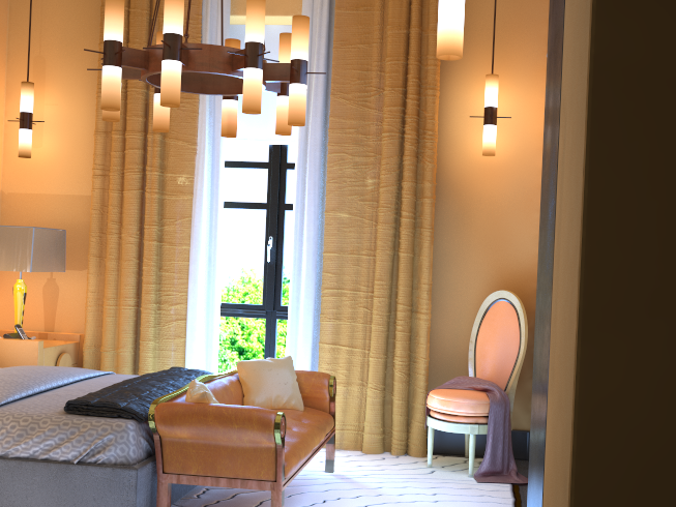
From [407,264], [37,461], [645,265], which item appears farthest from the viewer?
[407,264]

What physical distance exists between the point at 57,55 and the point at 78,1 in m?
0.42

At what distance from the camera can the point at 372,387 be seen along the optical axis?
613 centimetres

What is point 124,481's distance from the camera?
404cm

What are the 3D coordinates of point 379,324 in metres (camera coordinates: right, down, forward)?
(0.28, 0.47, 6.13)

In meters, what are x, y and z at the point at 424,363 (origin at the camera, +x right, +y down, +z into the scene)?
(0.58, 0.74, 6.10)

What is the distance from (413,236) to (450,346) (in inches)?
31.8

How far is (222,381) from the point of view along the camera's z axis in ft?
16.7

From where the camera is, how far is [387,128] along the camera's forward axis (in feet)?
20.2

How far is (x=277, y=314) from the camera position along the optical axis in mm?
6721

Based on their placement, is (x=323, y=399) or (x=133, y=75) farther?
(x=323, y=399)

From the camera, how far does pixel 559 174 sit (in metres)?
1.98

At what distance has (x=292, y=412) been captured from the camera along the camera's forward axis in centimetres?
525

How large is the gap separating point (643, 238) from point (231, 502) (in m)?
3.71

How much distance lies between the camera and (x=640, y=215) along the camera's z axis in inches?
57.9

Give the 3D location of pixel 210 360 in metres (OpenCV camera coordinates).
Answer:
(-0.89, 0.75, 6.45)

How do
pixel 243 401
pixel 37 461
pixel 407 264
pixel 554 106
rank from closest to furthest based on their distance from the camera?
pixel 554 106, pixel 37 461, pixel 243 401, pixel 407 264

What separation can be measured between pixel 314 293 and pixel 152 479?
90.3 inches

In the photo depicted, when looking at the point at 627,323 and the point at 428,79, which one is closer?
the point at 627,323

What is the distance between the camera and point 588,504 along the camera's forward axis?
1.48m

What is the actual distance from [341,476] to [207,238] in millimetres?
1992

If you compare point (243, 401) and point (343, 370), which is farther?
point (343, 370)

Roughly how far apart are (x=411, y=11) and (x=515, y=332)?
2.25 m
